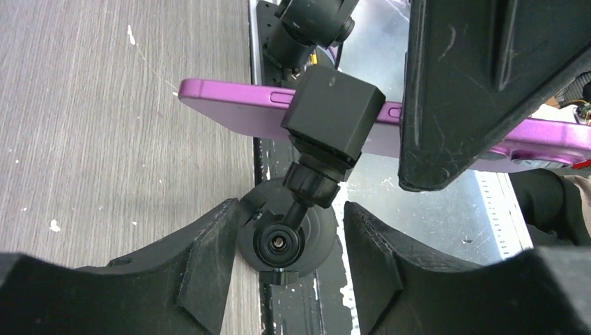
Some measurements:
The z-distance from the camera to the spot at <557, 88> is 7.6 cm.
The nearer to the camera, of the spot at <23, 231> and the spot at <164, 304>, is the spot at <164, 304>.
In camera coordinates, the spot at <438, 169> has a depth of 8.6 cm.
Between the spot at <539, 49> and the spot at <155, 165>, the greater distance from the camera belongs to the spot at <155, 165>.
